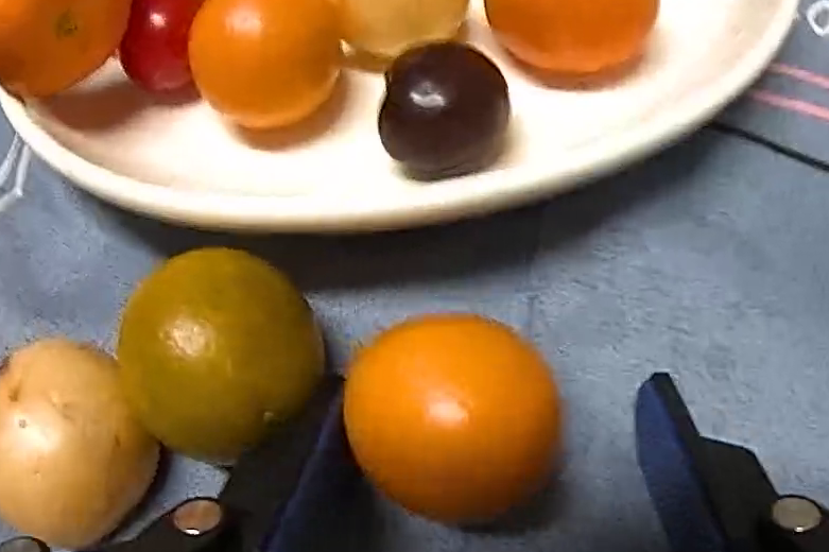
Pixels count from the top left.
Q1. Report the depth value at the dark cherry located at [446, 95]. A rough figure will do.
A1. 5 inches

